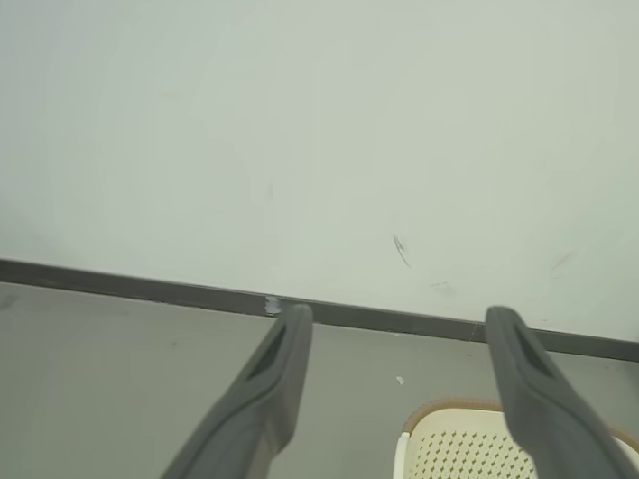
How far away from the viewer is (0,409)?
60.4cm

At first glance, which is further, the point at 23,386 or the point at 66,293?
the point at 66,293

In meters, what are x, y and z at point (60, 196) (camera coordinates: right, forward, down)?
(-0.373, 0.727, -0.062)

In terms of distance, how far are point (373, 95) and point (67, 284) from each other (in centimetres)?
58.9

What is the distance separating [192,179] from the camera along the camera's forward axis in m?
0.670

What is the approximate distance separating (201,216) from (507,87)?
46.4 cm

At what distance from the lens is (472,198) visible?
0.605 m

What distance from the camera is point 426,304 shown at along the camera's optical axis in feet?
2.381

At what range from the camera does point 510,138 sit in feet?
1.804

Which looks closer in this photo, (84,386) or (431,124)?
(431,124)

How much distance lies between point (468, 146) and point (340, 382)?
0.384 m

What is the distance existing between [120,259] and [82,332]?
0.407 ft

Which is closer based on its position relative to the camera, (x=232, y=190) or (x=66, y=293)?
(x=232, y=190)

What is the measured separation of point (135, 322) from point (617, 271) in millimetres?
754

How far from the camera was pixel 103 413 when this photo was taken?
23.84 inches

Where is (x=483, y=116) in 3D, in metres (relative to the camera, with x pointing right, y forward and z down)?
(0.206, 0.542, -0.157)

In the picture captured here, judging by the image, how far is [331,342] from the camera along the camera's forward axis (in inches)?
28.42

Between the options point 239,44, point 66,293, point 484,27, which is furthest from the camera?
point 66,293

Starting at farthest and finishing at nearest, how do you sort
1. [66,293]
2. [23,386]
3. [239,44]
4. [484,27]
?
[66,293] > [23,386] > [239,44] > [484,27]

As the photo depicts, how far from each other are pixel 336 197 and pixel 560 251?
349 mm

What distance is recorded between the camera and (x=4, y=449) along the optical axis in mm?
560

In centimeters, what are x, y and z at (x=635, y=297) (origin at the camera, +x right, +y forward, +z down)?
(51.3, 64.3, 9.4)

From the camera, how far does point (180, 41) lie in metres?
0.569
